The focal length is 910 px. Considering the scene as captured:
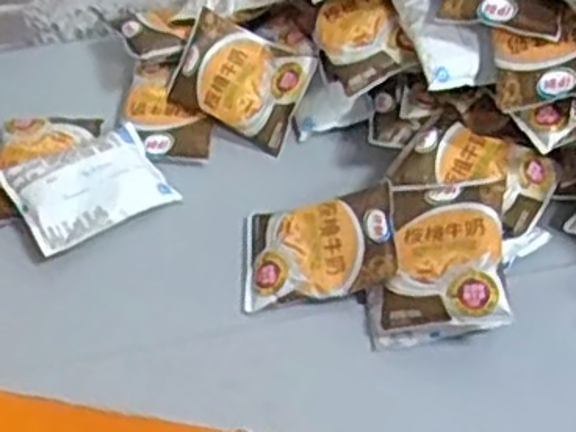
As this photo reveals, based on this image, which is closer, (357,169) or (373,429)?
(373,429)

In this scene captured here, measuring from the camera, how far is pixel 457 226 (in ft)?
2.34

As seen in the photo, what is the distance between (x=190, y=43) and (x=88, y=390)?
0.34 metres

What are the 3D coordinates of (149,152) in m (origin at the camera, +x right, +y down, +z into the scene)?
(-0.128, -0.059, 0.851)

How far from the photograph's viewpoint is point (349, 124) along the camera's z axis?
2.799 ft

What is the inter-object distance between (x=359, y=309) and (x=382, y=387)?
65 millimetres

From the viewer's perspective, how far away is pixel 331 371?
0.70 meters

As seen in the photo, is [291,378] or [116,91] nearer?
[291,378]

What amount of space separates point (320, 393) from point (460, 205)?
0.18 m

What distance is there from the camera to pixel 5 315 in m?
0.74

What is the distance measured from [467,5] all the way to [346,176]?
198 mm

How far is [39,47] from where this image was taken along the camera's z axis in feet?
3.17

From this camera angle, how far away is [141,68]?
88.9 centimetres

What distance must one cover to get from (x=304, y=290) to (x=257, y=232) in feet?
0.23

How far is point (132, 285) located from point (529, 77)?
36.1 cm

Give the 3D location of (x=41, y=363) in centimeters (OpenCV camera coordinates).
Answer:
(-18.9, 11.3, 71.3)

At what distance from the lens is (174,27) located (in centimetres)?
88.3

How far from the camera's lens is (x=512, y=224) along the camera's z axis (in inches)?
29.59

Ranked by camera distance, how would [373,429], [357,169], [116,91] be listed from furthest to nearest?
[116,91] → [357,169] → [373,429]

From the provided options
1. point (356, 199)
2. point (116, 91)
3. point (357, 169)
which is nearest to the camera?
point (356, 199)

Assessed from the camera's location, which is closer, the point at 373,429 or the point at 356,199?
the point at 373,429

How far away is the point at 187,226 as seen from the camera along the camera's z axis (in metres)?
0.80

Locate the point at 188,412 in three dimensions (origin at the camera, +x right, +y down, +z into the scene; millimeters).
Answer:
(-74, 147, 694)
